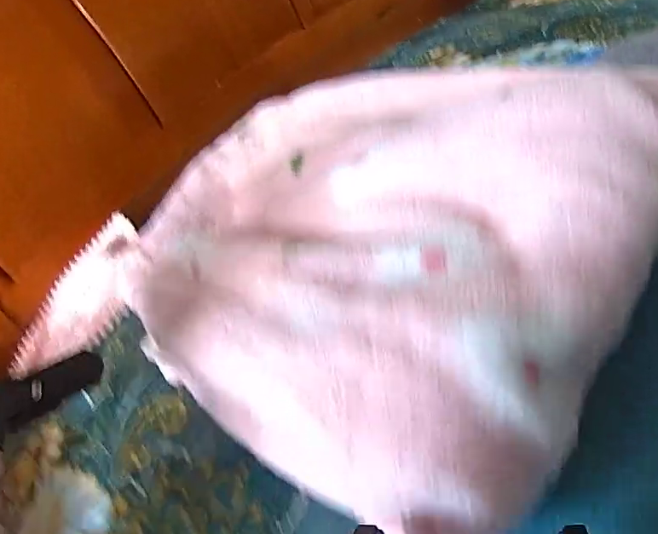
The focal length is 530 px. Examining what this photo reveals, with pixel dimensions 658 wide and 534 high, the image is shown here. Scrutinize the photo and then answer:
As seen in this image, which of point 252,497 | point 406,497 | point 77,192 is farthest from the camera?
point 77,192

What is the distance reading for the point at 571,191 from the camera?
14.0cm

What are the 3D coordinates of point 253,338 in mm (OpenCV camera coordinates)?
(-25, 22, 169)

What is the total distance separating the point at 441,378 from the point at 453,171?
8.5cm

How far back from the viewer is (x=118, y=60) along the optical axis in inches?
24.54

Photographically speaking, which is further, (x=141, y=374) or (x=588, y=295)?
(x=141, y=374)

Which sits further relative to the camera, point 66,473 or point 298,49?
point 298,49

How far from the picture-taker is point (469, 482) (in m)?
0.101

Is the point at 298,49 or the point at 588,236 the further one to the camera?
the point at 298,49

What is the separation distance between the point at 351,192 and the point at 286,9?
25.39 inches

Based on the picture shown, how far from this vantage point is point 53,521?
0.297m

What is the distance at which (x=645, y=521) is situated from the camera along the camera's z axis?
10.3cm

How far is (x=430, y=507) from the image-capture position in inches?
4.03

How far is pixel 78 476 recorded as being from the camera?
313mm

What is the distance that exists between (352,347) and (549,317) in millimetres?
52

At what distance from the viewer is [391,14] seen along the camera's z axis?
83.5cm

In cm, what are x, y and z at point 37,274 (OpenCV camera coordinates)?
(-37.4, -1.6, 59.2)

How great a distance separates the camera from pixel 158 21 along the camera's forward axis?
0.639 m

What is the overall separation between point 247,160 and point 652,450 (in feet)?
0.915

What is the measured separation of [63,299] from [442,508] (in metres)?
0.576

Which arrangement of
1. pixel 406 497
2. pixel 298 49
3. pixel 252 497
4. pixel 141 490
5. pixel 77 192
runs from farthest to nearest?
pixel 298 49, pixel 77 192, pixel 141 490, pixel 252 497, pixel 406 497

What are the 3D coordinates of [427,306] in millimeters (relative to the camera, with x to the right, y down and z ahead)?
(26, 10, 134)

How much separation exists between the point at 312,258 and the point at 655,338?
0.397 feet
